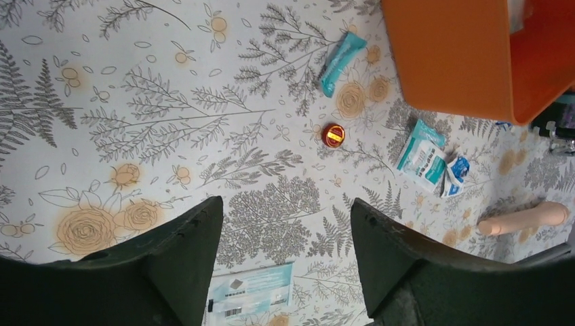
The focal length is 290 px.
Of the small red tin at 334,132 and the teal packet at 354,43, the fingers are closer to the small red tin.
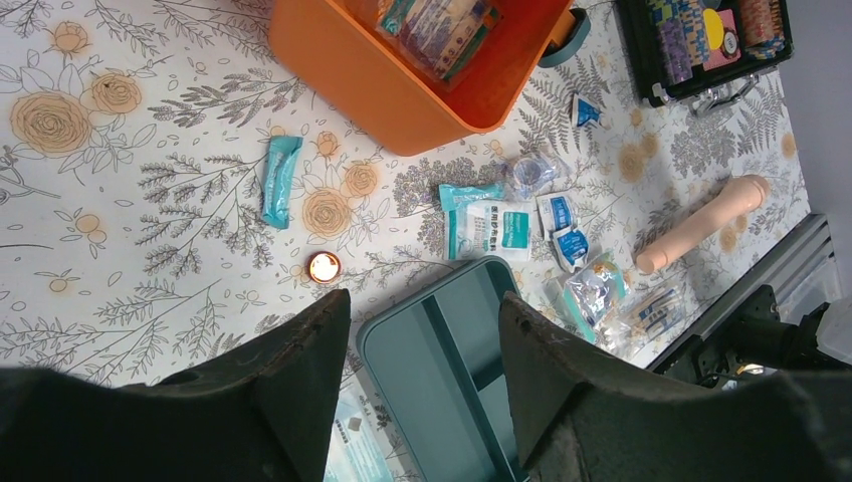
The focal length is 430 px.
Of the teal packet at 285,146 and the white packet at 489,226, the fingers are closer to the teal packet.
